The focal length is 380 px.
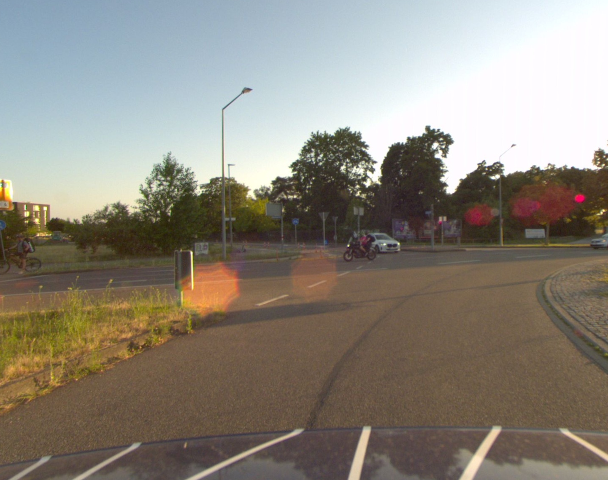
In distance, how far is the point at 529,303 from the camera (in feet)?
25.3

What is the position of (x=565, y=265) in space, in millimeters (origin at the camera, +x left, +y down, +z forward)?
(-11352, 1103, 15020)

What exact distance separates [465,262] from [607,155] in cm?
3291

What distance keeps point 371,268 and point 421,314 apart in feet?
33.9

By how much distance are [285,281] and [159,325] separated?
279 inches

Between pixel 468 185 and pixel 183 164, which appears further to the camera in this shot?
pixel 468 185

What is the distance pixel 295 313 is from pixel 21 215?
2753 cm

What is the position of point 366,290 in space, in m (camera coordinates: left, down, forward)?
(-1.84, 1.45, 10.82)

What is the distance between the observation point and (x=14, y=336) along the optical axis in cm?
648

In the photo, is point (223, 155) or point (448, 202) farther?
point (448, 202)

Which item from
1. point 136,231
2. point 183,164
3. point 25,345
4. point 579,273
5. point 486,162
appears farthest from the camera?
point 486,162

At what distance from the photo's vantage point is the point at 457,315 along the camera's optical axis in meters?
7.03

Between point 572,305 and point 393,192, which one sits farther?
point 393,192

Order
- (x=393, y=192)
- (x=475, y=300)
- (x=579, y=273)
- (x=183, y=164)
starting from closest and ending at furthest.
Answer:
(x=475, y=300) < (x=579, y=273) < (x=183, y=164) < (x=393, y=192)

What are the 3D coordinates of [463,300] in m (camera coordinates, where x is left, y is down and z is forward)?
(-3.75, 1.42, 8.45)

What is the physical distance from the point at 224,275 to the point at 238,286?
4.44 metres

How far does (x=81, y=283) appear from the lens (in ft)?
54.1

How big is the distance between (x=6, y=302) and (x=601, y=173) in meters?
46.8

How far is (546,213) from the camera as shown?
39751 millimetres

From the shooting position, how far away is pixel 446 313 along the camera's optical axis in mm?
7274

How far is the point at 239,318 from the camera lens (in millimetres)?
8016

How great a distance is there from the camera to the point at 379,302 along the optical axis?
8.93 m

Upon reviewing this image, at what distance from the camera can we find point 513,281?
11198 mm
